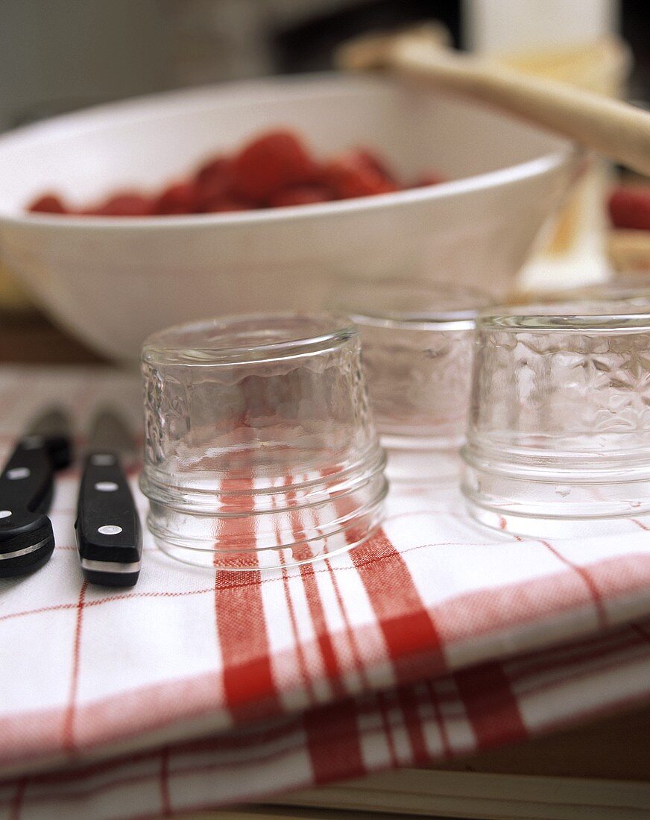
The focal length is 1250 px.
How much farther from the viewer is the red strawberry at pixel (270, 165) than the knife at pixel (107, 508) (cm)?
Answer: 16.8
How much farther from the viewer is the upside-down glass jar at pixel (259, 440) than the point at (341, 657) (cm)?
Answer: 5.0
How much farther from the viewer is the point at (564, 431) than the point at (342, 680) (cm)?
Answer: 5.1
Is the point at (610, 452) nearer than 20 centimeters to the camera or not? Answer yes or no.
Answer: no
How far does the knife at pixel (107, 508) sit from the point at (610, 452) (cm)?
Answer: 15.6
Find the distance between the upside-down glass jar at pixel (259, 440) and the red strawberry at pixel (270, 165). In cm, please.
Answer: 21.5
